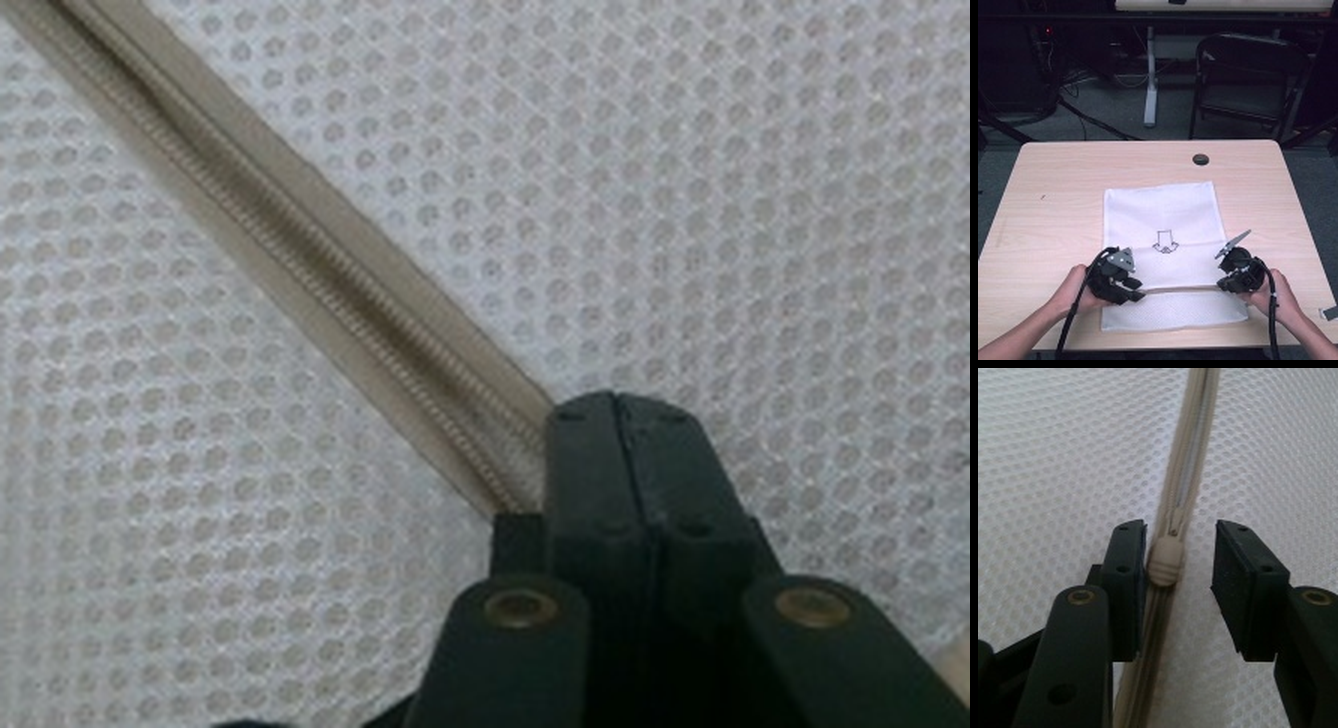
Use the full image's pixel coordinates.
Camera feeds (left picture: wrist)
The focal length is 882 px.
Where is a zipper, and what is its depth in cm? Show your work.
Position in the image: (248, 212)
Opposite edges: (215, 236), (295, 155)
Apparent size = sqrt((295 - 215)**2 + (236 - 155)**2) = 114 px
True size ~ 1.6 cm
Depth = focal length * true size / apparent size = 882 * 1.6 / 114 = 12.4 cm
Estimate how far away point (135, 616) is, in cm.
11.7
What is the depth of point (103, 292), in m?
0.121
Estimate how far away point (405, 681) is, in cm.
9.7
